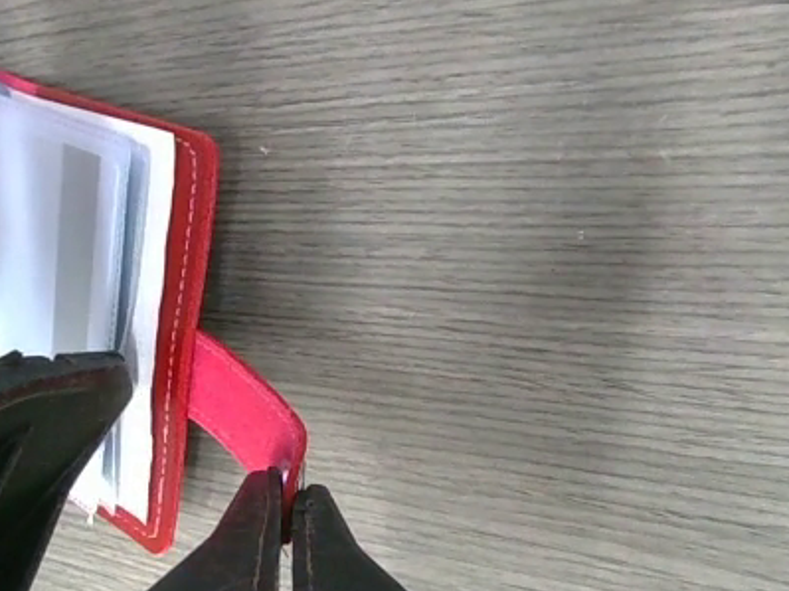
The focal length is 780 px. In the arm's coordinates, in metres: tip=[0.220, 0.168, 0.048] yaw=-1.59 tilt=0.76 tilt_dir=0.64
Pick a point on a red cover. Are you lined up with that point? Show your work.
Red cover: pixel (234, 404)
Where the gripper would land if lowered vertically: (364, 443)
Gap right in the picture ≈ -0.019 m
Gap up in the picture ≈ 0.013 m
Picture right, in the arm's axes = (cos(yaw), sin(yaw)) = (cos(-1.59), sin(-1.59)) = (-0.019, -1.000)
Picture up, in the arm's axes = (-sin(yaw), cos(yaw)) = (1.000, -0.019)
Move = gap right × picture right + gap up × picture up = -0.019 × (-0.019, -1.000) + 0.013 × (1.000, -0.019) = (0.013, 0.019) m
New position = tip + move = (0.220, 0.168) + (0.013, 0.019) = (0.233, 0.187) m
Distance to move = √(0.013² + 0.019²) = 0.023 m
Lined up (within 0.02 m)? 0.023 ≥ 0.02, so no
